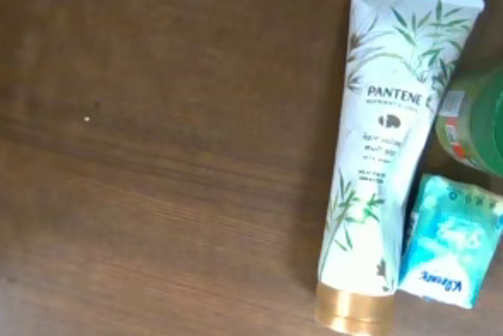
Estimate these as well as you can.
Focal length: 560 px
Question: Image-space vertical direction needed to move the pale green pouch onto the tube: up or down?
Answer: up

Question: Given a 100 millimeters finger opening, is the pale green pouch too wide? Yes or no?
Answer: no

